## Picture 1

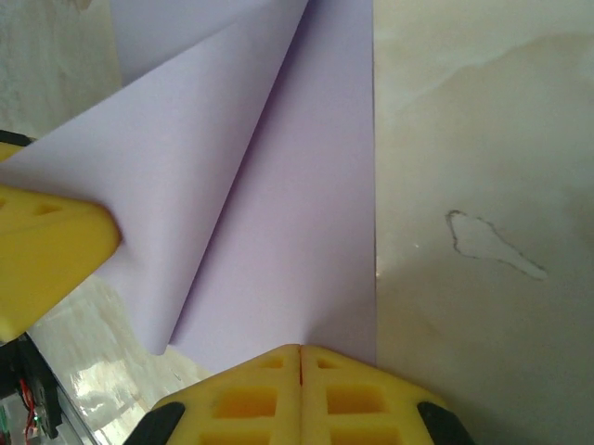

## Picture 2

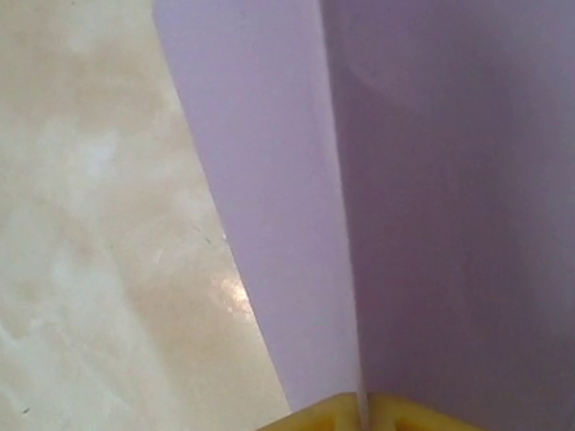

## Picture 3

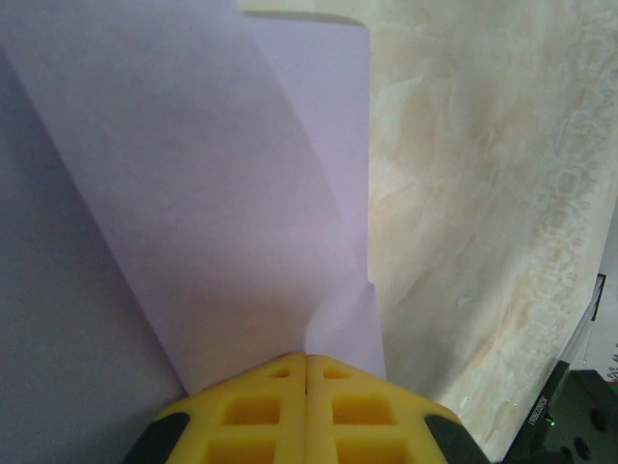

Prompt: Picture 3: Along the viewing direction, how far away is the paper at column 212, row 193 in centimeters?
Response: 6.6

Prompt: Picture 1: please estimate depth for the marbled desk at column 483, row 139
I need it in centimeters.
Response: 5.6

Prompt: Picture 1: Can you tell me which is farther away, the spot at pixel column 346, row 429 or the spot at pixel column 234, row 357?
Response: spot at pixel column 234, row 357

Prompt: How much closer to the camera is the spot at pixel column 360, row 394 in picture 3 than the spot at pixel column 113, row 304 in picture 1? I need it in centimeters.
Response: 11.0

